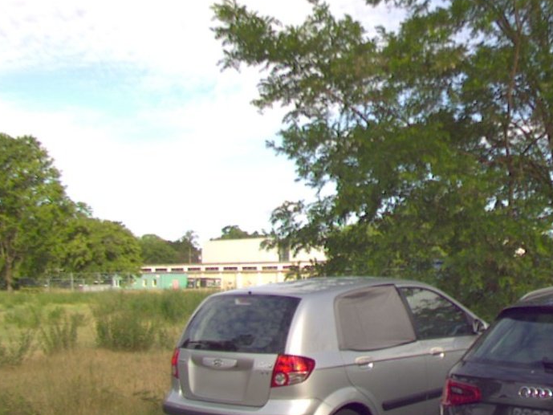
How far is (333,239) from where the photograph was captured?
37.4 feet

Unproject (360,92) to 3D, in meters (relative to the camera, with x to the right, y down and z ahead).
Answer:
(1.12, -1.45, 10.47)

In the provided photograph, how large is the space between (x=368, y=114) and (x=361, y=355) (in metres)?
5.65

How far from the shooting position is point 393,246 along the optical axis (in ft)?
30.4

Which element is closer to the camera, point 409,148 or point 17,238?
point 409,148

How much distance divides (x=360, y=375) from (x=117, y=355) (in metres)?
11.2

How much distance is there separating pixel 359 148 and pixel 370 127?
0.32 m

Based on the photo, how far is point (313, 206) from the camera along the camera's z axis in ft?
40.6

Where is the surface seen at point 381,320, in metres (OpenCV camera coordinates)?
(0.83, 0.86, 6.17)

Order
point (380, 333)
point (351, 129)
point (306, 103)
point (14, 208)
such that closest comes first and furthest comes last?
point (380, 333) → point (351, 129) → point (306, 103) → point (14, 208)

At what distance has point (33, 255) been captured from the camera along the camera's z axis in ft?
192

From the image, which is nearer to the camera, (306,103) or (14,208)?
(306,103)

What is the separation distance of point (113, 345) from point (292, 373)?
11468mm

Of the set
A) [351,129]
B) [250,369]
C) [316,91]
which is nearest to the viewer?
[250,369]

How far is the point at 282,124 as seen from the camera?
35.7ft

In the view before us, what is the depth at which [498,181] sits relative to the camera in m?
10.5

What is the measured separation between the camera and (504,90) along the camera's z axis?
35.5ft

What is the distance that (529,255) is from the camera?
10.7 metres

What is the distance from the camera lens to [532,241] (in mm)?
8792

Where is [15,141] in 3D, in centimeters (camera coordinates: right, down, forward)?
(-1843, -449, 6196)

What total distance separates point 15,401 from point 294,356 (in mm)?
5145

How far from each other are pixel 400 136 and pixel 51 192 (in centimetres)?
5278

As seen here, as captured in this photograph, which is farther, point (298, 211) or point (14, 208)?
point (14, 208)
